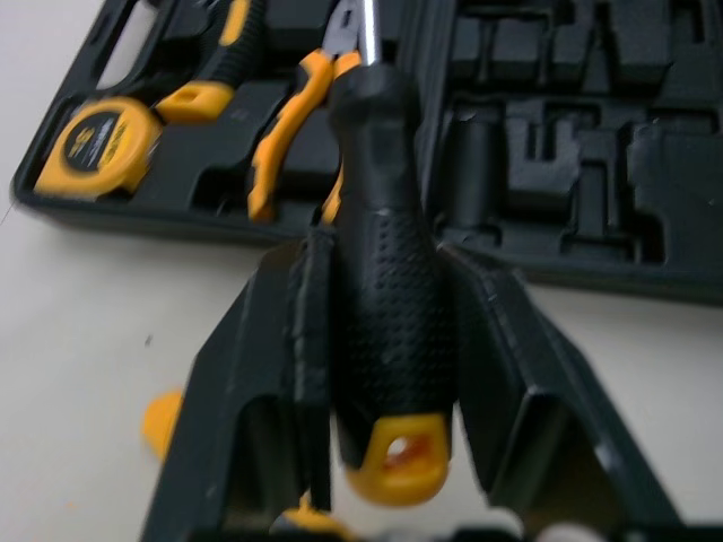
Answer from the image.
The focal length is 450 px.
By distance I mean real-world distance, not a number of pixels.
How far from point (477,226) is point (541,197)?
About 32 millimetres.
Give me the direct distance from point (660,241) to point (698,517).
About 101 millimetres.
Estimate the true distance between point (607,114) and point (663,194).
About 49 millimetres.
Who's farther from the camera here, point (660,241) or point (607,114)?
Point (607,114).
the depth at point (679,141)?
About 198 millimetres.
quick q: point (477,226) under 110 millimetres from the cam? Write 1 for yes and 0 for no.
0
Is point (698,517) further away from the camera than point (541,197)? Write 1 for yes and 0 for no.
0
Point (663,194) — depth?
About 187 millimetres.
